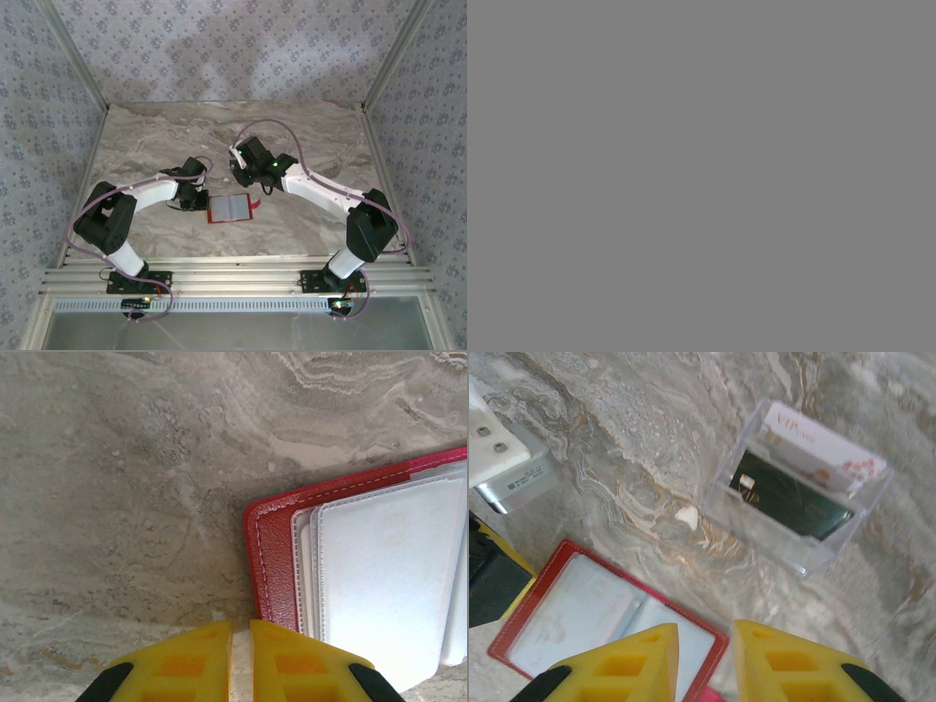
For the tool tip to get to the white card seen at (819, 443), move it 8 cm to the right, 4 cm up and 13 cm forward.
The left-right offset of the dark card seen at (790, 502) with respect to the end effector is 6 cm to the right.
